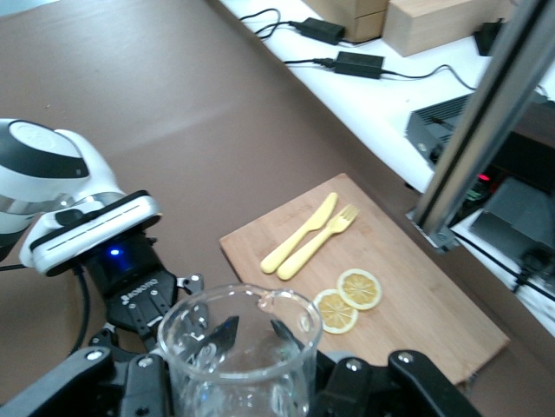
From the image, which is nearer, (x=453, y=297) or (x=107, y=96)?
(x=453, y=297)

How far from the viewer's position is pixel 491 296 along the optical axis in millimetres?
454

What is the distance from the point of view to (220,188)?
58.3cm

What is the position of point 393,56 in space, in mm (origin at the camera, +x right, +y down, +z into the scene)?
(269, -364, 790)

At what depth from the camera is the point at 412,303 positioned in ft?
1.44

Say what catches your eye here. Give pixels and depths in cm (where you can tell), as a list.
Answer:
- clear glass pitcher [238, 347]
- spout [269, 300]: 16.0 cm

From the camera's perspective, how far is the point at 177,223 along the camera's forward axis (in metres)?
0.55

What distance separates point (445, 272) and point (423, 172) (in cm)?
18.7

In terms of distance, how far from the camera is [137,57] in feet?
2.73

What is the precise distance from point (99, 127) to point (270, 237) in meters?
0.46

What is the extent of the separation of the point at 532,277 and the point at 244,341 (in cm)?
47.6

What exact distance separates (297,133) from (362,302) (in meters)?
0.35

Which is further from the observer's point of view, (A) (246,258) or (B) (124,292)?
(A) (246,258)

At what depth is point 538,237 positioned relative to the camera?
1.413ft

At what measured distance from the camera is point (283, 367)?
10.9 cm

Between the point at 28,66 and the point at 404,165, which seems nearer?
the point at 404,165

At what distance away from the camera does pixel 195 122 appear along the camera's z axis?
68.6 centimetres

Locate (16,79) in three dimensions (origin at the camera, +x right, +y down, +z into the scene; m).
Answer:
(-0.639, -0.316, 0.806)
